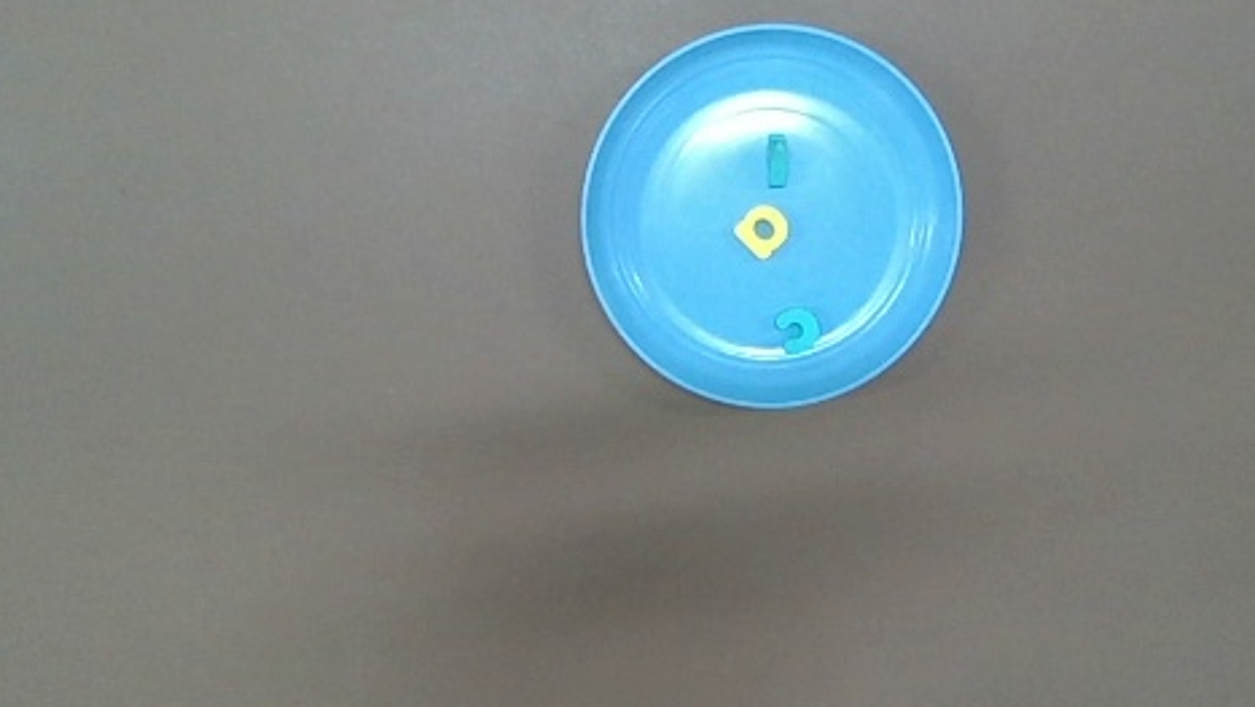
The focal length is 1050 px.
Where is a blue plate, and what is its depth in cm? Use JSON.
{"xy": [775, 184], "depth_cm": 54.8}
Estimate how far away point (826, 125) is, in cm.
54.5
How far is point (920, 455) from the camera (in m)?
0.587
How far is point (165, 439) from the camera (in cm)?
57.1
